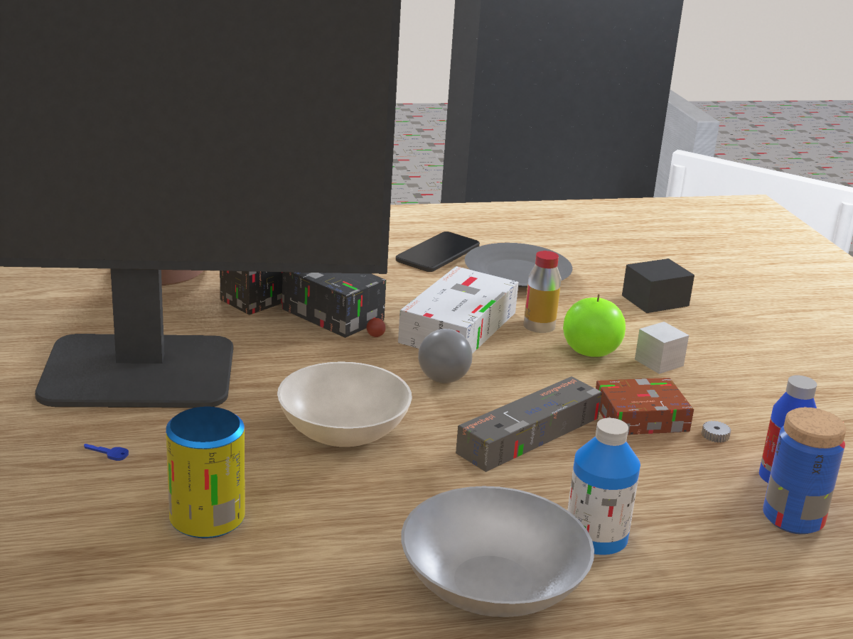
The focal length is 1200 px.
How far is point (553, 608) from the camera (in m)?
1.101
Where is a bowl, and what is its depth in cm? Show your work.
Location: (497, 549)
Opposite edges: (404, 551), (593, 551)
Apparent span = 593 − 404 = 189 px
Actual span ≈ 17.6 cm
Distance = focal length × actual span / apparent span = 1200 × 17.6 / 189 = 111.7 cm
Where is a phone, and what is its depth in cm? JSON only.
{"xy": [437, 251], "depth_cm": 182.9}
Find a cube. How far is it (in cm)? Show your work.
Location: (661, 347)
Opposite edges: (637, 343), (685, 352)
Apparent span = √((685 − 637)² + (352 − 343)²) = 49 px
Actual span ≈ 6.2 cm
Distance = focal length × actual span / apparent span = 1200 × 6.2 / 49 = 151.8 cm
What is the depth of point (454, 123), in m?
2.864
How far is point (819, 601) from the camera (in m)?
1.134
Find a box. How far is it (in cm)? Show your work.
Location: (335, 299)
Opposite edges: (282, 304), (385, 306)
Apparent span = √((385 − 282)² + (306 − 304)²) = 103 px
Actual span ≈ 14.0 cm
Distance = focal length × actual span / apparent span = 1200 × 14.0 / 103 = 163.1 cm
